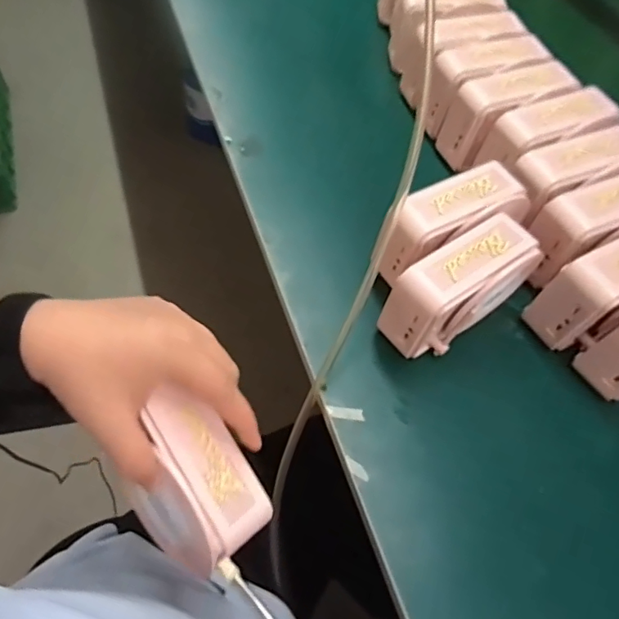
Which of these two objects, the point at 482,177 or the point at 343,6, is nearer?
the point at 482,177

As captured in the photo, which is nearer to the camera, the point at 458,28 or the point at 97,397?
the point at 97,397

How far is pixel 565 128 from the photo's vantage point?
1.742ft

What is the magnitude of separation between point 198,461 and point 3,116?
1.606 meters

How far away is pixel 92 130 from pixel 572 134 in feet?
6.110

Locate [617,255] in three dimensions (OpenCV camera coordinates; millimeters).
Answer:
(244, -45, 450)

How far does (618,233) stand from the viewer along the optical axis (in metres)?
0.476

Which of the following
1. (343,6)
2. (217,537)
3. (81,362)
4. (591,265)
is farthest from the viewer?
(343,6)

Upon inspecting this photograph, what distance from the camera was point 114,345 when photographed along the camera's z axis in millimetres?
288

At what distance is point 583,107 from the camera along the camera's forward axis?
541mm

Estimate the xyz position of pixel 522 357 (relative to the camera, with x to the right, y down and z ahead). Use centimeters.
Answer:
(19.1, 4.3, 50.4)

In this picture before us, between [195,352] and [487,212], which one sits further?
[487,212]

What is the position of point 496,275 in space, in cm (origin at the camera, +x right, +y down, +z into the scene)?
(14.6, -2.8, 43.4)

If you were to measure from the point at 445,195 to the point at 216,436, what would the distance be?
293 mm

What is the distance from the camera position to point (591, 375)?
0.479 m

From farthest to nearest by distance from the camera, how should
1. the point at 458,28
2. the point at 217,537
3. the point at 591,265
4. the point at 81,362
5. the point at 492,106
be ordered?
the point at 458,28 → the point at 492,106 → the point at 591,265 → the point at 217,537 → the point at 81,362

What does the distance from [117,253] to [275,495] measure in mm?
1010

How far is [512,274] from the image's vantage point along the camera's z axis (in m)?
0.447

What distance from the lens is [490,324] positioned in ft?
1.707

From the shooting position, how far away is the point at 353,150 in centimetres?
106.6

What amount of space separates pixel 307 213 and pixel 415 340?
2.384ft

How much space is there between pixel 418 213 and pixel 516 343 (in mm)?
158

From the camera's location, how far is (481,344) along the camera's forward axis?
0.504 metres
